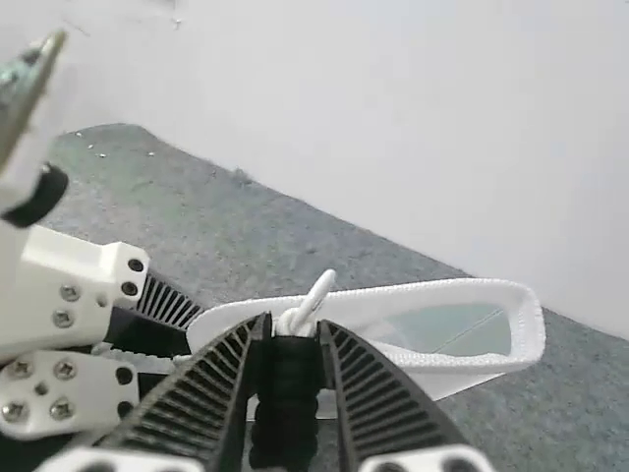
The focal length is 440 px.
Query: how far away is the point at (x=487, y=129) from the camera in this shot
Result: 44.0 cm
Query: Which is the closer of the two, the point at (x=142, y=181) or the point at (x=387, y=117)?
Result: the point at (x=387, y=117)
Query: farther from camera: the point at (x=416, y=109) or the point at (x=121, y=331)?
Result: the point at (x=416, y=109)
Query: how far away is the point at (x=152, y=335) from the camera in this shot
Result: 17.0 cm
